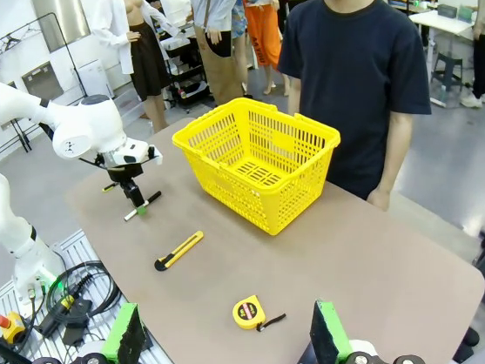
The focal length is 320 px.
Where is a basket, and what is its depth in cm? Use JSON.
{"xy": [257, 157], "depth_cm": 93.6}
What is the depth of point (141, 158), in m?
0.750
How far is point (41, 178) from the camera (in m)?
2.957
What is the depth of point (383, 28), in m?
0.575
